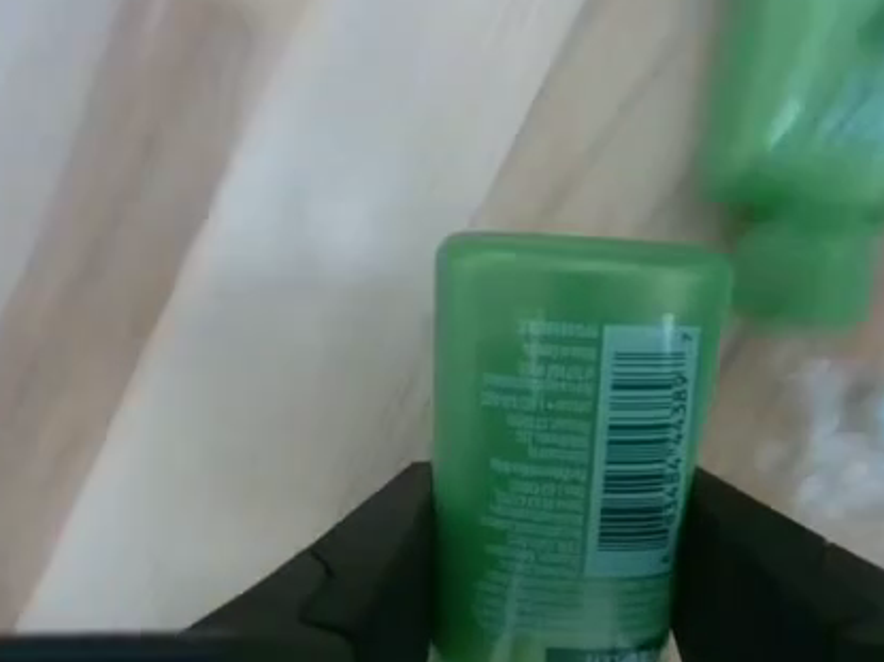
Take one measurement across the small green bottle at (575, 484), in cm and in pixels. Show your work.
Physical span ≈ 3.3 cm
Opposite edges: (433, 479), (687, 489)
Span in the image = sqrt((687 - 433)^2 + (489 - 479)^2) = 254 px
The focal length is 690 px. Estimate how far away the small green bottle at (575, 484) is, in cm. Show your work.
Distance = focal length * physical span / span in the image = 690 * 3.3 / 254 = 9.0 cm
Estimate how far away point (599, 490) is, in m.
0.085
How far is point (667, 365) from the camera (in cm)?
8.2
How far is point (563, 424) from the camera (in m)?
0.084
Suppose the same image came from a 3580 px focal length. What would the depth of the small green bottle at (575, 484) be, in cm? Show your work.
Distance = focal length * physical span / span in the image = 3580 * 3.3 / 254 = 46.5 cm
